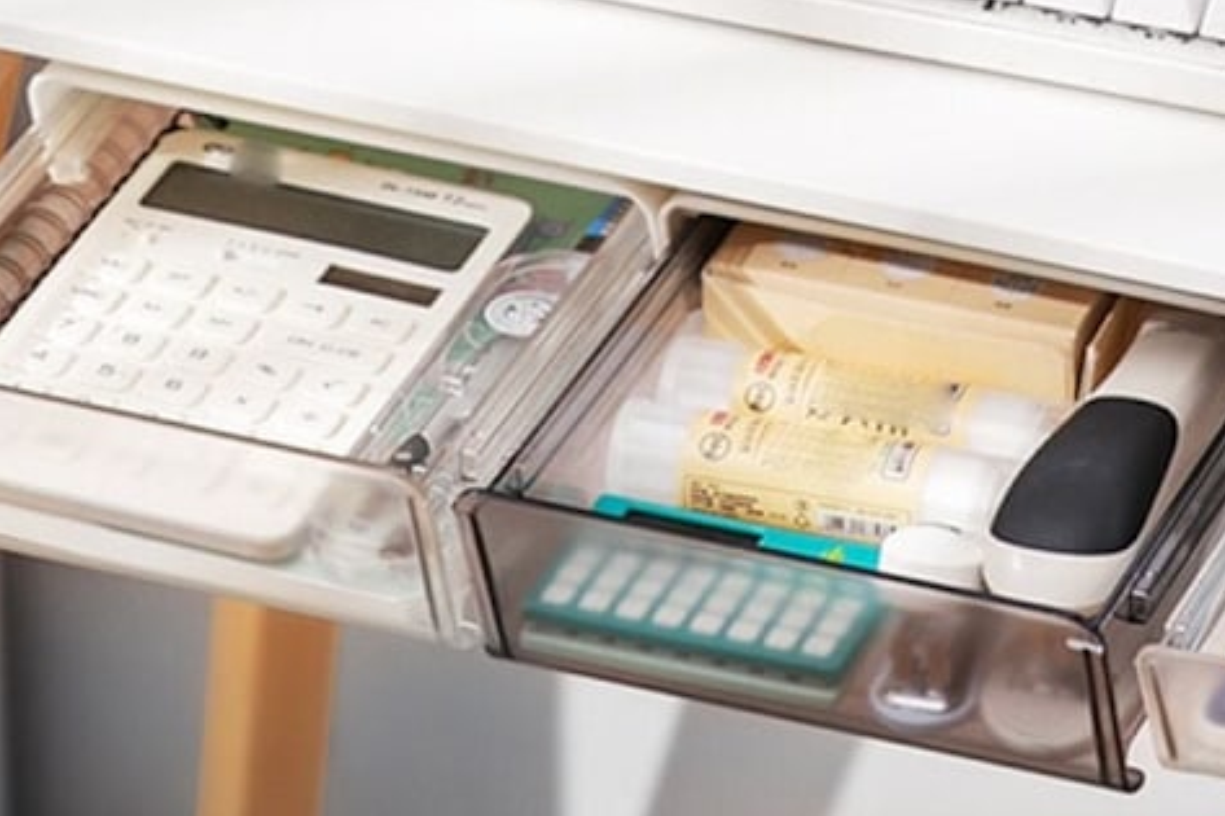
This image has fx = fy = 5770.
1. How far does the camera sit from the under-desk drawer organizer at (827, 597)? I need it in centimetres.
Approx. 139.8 cm.
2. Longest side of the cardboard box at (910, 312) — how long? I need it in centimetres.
Approx. 10.9 cm.
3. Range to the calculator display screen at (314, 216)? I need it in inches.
Approx. 61.3 in.
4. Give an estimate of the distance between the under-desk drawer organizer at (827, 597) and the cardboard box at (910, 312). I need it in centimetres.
Approx. 13.8 cm.
